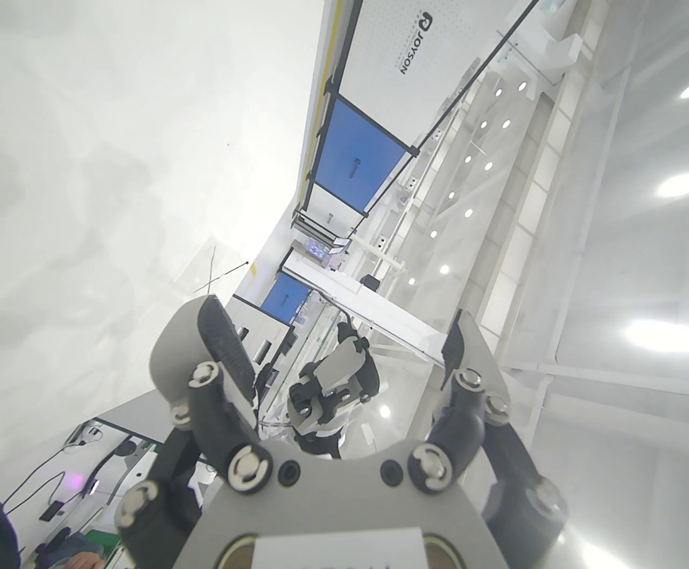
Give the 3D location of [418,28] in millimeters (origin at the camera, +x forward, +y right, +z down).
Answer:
(1648, 531, -1903)

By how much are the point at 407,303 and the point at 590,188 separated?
3773 mm

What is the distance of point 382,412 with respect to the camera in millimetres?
4861

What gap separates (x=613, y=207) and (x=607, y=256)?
81.6 cm

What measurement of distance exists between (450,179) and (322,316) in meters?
4.816

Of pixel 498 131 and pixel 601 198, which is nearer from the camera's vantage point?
pixel 601 198

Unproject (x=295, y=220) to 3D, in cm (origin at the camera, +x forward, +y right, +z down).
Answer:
(370.8, -71.3, -124.8)

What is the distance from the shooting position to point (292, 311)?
4.578 meters

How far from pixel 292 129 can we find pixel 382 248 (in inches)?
224.58

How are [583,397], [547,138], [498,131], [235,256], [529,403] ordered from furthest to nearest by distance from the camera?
[498,131], [547,138], [529,403], [583,397], [235,256]

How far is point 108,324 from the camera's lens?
9.70 inches

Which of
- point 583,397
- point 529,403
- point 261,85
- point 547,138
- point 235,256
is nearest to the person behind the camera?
point 261,85

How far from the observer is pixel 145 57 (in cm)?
14.3

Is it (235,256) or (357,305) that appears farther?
(357,305)

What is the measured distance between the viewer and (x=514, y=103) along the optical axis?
5.245 meters

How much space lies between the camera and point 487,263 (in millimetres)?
4834

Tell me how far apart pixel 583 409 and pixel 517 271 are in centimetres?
238.9

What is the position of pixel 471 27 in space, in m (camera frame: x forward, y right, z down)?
(1.523, 0.838, -1.785)

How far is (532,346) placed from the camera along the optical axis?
3.948 metres

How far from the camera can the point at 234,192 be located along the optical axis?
1.171 ft

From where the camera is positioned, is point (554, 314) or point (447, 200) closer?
point (554, 314)

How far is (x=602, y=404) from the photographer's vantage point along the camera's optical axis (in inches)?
113.44

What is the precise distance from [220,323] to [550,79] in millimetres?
6934
